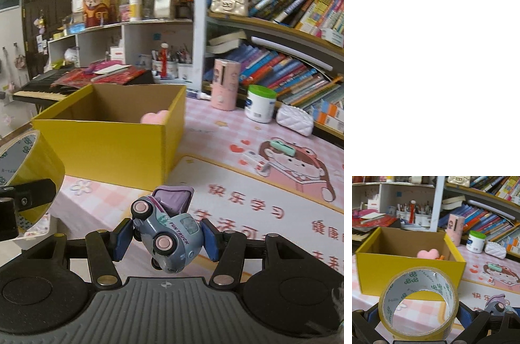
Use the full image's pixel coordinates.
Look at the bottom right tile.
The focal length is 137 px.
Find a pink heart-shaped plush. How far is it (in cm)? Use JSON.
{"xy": [429, 253], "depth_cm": 45.8}
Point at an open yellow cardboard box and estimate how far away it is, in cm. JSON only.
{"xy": [387, 271], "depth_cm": 28.8}
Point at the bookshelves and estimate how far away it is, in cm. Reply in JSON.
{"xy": [502, 199], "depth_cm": 57.7}
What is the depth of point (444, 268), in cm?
29.0
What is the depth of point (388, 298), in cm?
13.9
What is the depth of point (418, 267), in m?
0.160
